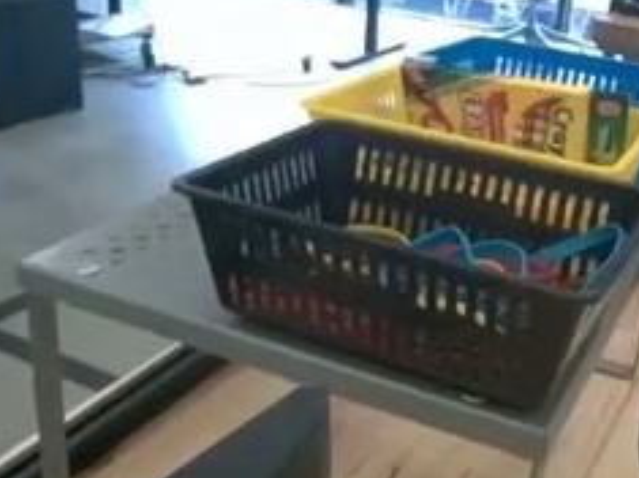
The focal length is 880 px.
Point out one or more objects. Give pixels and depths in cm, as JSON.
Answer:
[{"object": "shelf", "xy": [101, 262], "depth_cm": 38.3}]

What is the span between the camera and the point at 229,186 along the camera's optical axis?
0.354 metres

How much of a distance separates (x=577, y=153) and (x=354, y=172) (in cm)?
11.9

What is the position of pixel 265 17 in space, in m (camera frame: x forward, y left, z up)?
(4.898, 0.277, 1.203)

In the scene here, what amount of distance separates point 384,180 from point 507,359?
0.451 feet

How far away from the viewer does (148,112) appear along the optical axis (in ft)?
12.845

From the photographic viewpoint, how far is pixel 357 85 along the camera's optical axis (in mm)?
454

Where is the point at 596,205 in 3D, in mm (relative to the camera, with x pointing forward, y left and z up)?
(345, -112, 14)

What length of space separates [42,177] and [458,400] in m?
3.083

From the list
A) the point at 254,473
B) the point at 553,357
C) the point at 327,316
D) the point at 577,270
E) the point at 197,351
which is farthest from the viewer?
the point at 197,351

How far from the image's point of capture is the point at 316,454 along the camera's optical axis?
0.090 metres

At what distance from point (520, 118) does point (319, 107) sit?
0.103 metres

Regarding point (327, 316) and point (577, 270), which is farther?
point (577, 270)

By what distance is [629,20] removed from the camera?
6.539 feet

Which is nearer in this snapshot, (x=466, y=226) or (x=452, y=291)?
(x=452, y=291)

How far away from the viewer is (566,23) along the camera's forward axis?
4.367m

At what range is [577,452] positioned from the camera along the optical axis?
0.517 metres

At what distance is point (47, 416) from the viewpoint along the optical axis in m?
0.415
